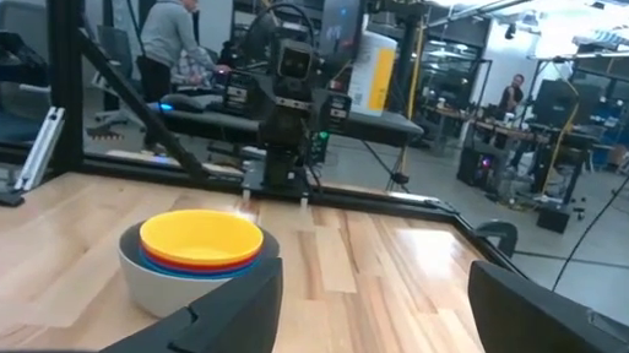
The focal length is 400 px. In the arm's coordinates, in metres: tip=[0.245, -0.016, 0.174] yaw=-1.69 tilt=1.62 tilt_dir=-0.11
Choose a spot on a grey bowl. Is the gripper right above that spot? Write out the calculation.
Grey bowl: pixel (158, 277)
Where the gripper would land: below the image
Error right in the image ≈ -0.146 m
Error up in the image ≈ 0.204 m
Image right, in the arm's axes = (cos(yaw), sin(yaw)) = (cos(-1.69), sin(-1.69)) = (-0.119, -0.993)
Image up, in the arm's axes = (-sin(yaw), cos(yaw)) = (0.993, -0.119)
Move = error right · image right + error up · image up = -0.146 · (-0.119, -0.993) + 0.204 · (0.993, -0.119) = (0.220, 0.121) m
New position = tip + move = (0.245, -0.016) + (0.220, 0.121) = (0.465, 0.105) m
Distance to move = √(0.220² + 0.121²) = 0.251 m
Lined up (within 0.02 m)? 0.251 ≥ 0.02, so no
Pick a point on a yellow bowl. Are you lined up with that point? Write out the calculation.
Yellow bowl: pixel (200, 238)
Where the gripper would land: below the image
Error right in the image ≈ -0.144 m
Error up in the image ≈ 0.300 m
Image right, in the arm's axes = (cos(yaw), sin(yaw)) = (cos(-1.69), sin(-1.69)) = (-0.119, -0.993)
Image up, in the arm's axes = (-sin(yaw), cos(yaw)) = (0.993, -0.119)
Move = error right · image right + error up · image up = -0.144 · (-0.119, -0.993) + 0.300 · (0.993, -0.119) = (0.315, 0.107) m
New position = tip + move = (0.245, -0.016) + (0.315, 0.107) = (0.560, 0.091) m
Distance to move = √(0.315² + 0.107²) = 0.333 m
Lined up (within 0.02 m)? 0.333 ≥ 0.02, so no
